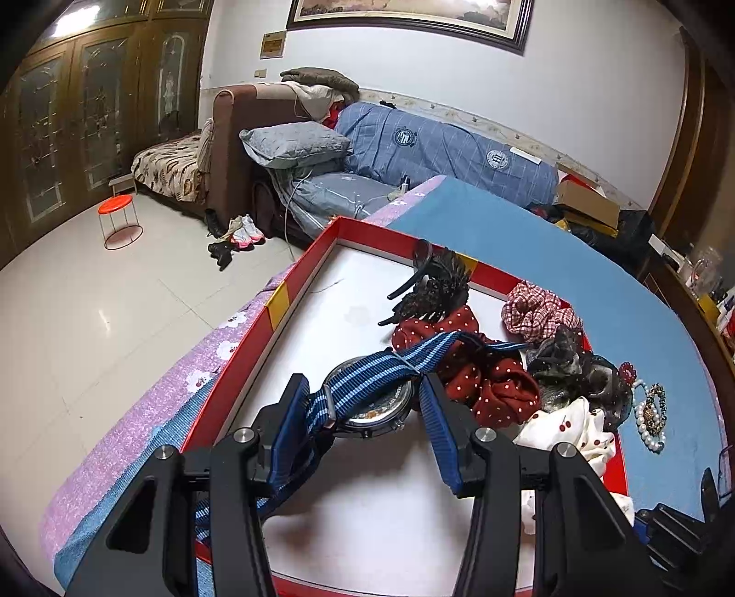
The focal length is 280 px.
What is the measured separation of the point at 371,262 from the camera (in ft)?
0.835

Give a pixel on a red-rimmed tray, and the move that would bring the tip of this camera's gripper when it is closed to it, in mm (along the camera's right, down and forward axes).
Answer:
(294, 294), offset (-48, -43, 59)

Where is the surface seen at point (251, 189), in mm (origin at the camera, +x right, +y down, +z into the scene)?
(-719, -739, 1565)

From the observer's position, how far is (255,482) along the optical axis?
0.061m

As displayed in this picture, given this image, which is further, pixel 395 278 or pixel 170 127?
pixel 170 127

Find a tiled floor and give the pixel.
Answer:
[92, 312]

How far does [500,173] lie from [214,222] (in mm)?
1791

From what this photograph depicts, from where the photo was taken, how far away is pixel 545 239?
0.469 metres

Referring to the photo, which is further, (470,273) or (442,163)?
(442,163)

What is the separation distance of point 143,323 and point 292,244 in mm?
987

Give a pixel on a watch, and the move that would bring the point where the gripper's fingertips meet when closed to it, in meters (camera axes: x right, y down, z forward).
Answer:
[377,404], offset (0.005, 0.005, -0.020)

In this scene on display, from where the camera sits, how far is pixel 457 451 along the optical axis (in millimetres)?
70

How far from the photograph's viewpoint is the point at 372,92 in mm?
1651

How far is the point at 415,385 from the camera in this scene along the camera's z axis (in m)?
0.118

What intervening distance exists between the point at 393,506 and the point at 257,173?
176.4cm

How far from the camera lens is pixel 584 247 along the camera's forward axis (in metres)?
0.521

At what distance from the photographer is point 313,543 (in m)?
0.093

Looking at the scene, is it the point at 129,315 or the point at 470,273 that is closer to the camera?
the point at 470,273

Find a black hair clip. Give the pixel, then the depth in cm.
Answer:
[437,285], 18.8 cm

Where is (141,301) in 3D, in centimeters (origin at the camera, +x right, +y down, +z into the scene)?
(-118.4, -2.7, 114.3)

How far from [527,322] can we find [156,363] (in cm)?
127.9
